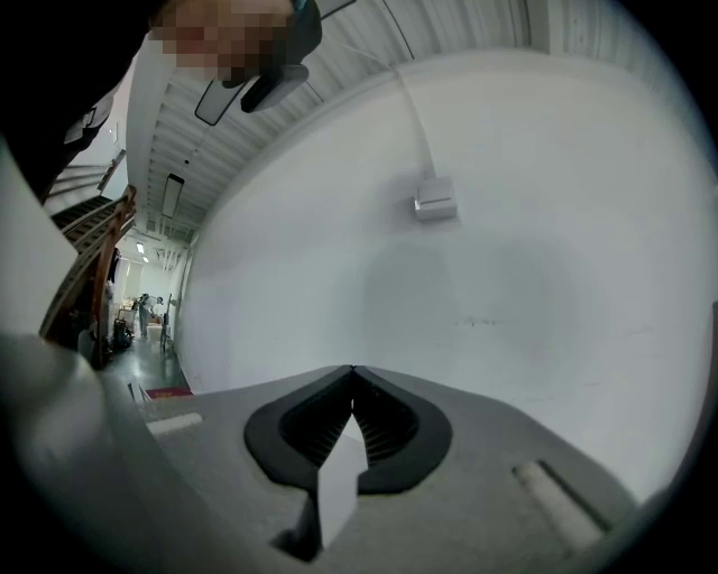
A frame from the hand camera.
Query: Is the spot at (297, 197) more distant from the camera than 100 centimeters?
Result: Nope.
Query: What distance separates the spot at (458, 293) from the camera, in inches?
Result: Around 11.6 inches.
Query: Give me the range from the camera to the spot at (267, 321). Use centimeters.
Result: Around 57.6 centimeters.
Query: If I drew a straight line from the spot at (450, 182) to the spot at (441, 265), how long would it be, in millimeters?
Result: Around 177 millimeters.
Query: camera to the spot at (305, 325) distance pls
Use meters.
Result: Around 0.475 meters.
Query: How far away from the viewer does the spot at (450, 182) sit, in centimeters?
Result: Around 29.5 centimeters.
